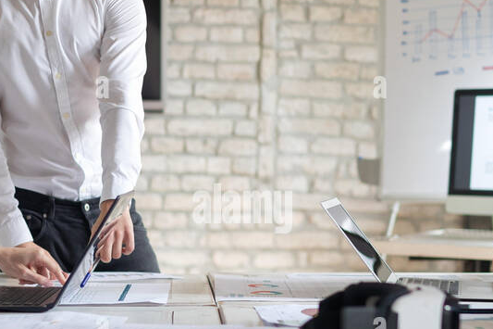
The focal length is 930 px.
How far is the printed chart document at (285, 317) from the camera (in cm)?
157.4
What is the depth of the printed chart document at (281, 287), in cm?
200.6
